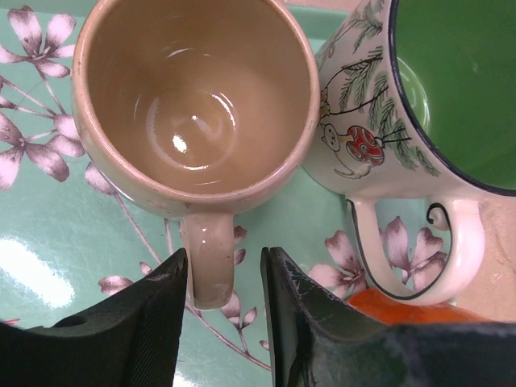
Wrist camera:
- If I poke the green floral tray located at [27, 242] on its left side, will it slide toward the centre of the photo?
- Yes.
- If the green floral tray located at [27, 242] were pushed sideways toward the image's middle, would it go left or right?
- Right.
